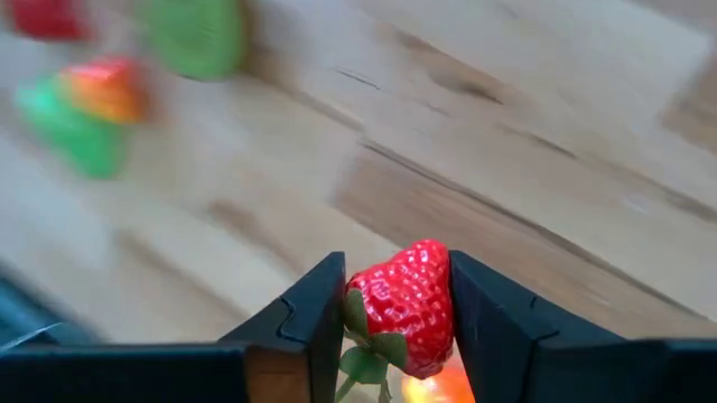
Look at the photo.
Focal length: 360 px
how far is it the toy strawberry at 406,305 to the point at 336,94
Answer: 11.5 cm
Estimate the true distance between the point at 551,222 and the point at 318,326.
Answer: 12.6 cm
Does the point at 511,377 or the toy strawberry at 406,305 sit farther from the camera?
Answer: The toy strawberry at 406,305
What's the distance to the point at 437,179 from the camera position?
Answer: 16.5 cm
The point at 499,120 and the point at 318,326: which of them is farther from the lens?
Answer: The point at 499,120
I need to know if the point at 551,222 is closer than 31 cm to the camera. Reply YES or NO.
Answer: YES
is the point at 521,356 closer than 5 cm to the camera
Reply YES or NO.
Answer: NO
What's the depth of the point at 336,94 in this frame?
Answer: 17.0 cm
